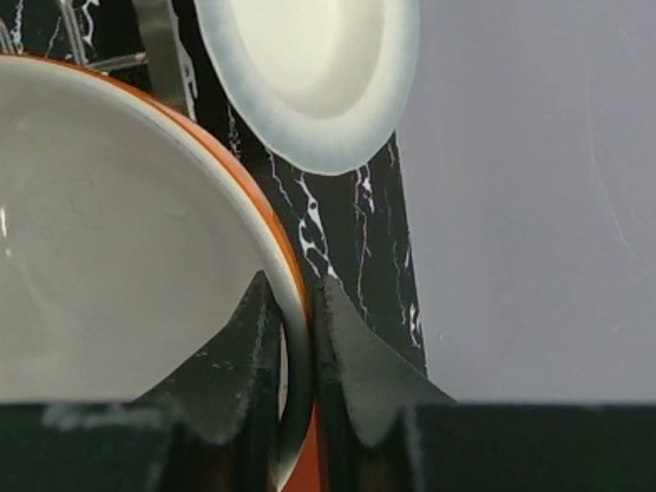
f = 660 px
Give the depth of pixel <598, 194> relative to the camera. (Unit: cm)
About 49.9 cm.
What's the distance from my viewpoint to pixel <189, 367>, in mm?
About 92 mm.
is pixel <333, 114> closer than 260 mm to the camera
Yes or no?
No.
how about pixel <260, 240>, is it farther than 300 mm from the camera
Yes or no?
No.
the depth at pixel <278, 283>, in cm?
About 13.5 cm.
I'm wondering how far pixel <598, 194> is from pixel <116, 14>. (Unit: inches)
About 14.7 in.
